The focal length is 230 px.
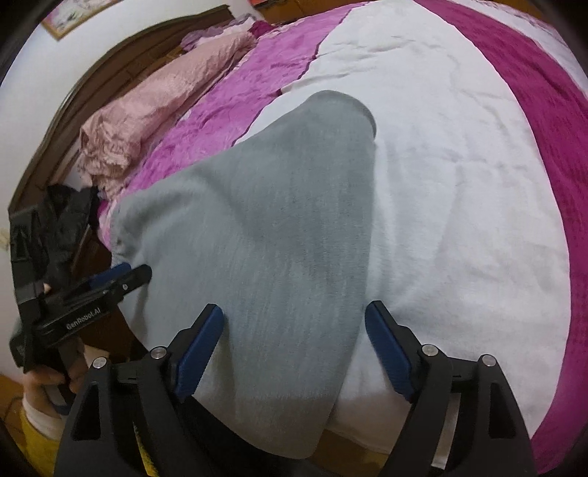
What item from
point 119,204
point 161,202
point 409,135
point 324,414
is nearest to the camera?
point 324,414

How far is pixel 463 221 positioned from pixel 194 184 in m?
0.193

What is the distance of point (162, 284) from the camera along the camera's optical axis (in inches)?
6.59

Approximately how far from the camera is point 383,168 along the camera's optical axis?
0.118 m

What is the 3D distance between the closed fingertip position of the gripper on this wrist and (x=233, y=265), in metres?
0.045

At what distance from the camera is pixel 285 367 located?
0.320ft

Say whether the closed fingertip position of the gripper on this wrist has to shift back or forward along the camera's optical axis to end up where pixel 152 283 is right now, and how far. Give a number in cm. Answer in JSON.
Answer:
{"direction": "forward", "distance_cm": 4.9}

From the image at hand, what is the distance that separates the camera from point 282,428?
0.083 metres

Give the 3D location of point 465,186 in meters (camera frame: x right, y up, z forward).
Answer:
(0.087, 0.030, 0.087)

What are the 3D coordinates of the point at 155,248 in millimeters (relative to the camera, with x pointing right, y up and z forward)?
(-131, -2, 185)

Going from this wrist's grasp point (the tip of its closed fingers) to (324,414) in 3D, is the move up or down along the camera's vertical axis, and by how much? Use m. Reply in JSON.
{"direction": "down", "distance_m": 0.037}

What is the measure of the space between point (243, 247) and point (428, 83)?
0.698 feet

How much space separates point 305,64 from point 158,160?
0.360 m

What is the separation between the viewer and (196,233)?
15.8cm

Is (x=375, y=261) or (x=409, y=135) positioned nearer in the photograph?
(x=375, y=261)

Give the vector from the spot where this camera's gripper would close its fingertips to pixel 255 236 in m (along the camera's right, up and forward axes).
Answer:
(-0.023, 0.042, 0.002)

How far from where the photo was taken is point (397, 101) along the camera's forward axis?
0.144 metres

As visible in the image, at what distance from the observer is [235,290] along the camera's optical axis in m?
0.126

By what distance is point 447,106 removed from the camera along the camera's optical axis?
0.117 meters

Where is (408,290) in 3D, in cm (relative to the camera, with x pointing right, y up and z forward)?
(4.9, -1.9, 8.7)

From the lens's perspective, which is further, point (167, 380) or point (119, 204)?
point (119, 204)

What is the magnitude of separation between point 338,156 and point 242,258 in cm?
7.9

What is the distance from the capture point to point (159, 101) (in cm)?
46.3

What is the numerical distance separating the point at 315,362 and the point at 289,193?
3.47 inches

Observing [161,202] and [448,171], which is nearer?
[448,171]

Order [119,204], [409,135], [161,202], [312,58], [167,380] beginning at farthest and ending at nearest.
[312,58], [119,204], [161,202], [409,135], [167,380]

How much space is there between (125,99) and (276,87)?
0.566 m
